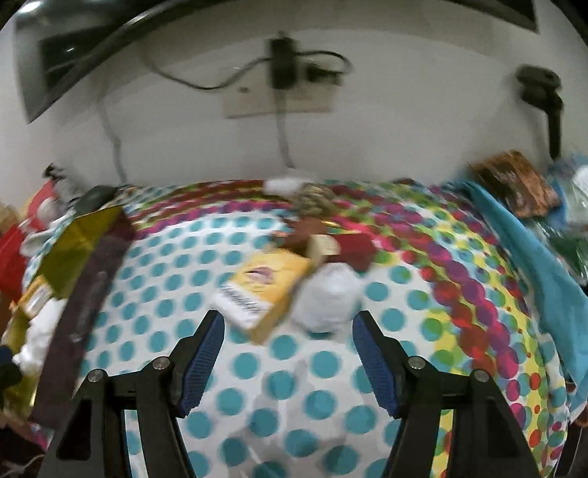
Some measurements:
hey which is further back, the dotted tablecloth located at (273, 382) or the yellow box located at (263, 294)
1) the yellow box
2) the dotted tablecloth
Answer: 1
From this vantage point, how far off is pixel (261, 176)?
1) 7.4 inches
2) 16.0 inches
3) 34.6 inches
Answer: 2
How far away does pixel (156, 201) sit from the point where this was shot?
1) 15.7 inches
2) 28.5 inches
Answer: 1
Quick one: depth of pixel (326, 152)?
1) 8.5 inches
2) 14.2 inches
Answer: 2
Find the depth of pixel (291, 416).
1) 3.5 inches
2) 5.6 inches
Answer: 2
Of pixel (253, 275) and pixel (233, 414), which is a longer way from the camera?
1) pixel (253, 275)
2) pixel (233, 414)
Answer: 1
How far is pixel (307, 310) from where the picture was taken?
1) 11.8 inches
2) 7.0 inches
Answer: 2
Give the 3D distance separating the dotted tablecloth located at (273, 382) and the yellow box located at (263, 294).
1) 5.6 inches
2) 1.5 inches
3) 0.8 inches
4) 2.9 inches
Answer: 4
